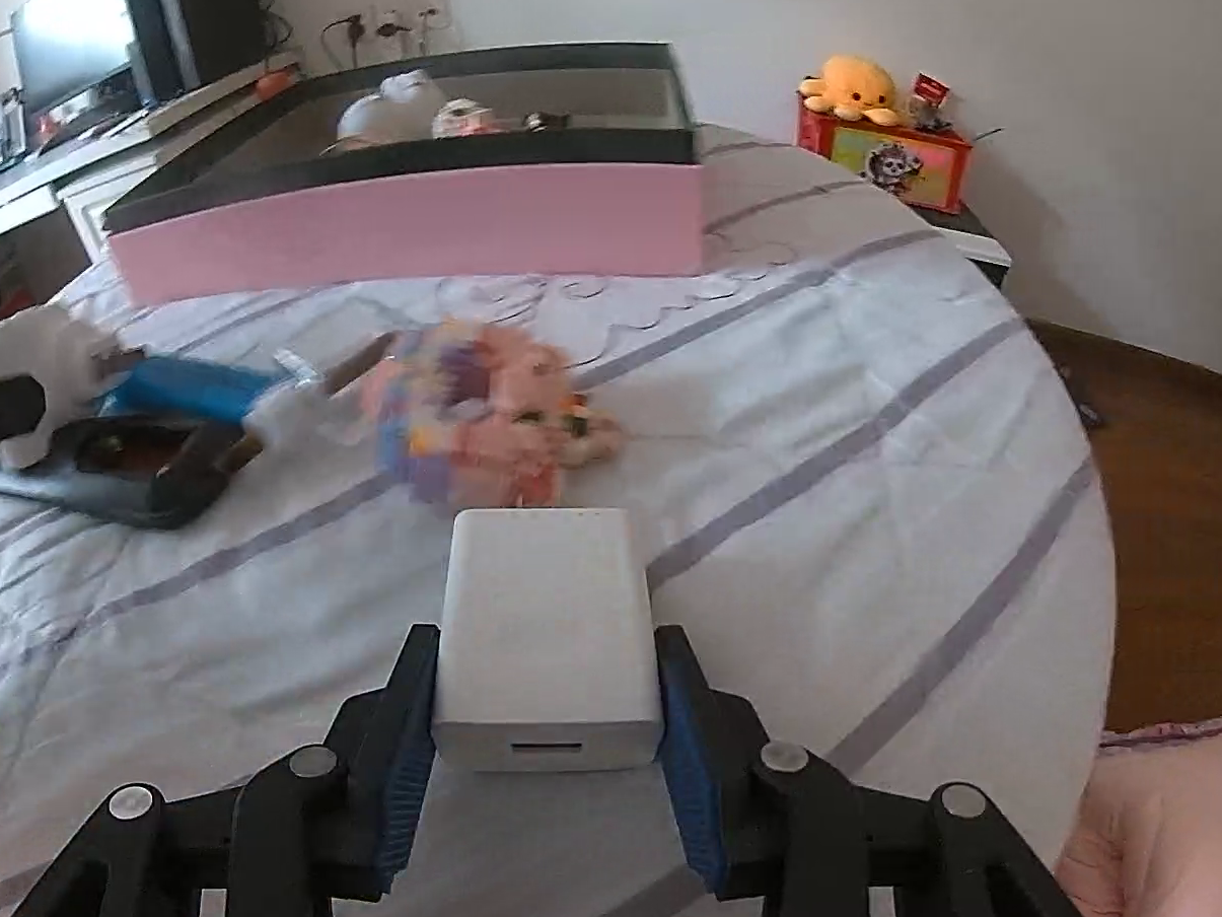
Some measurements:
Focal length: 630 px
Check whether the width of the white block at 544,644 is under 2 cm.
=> No.
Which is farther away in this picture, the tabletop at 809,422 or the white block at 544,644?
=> The tabletop.
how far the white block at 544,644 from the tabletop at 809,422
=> 10.6 cm.
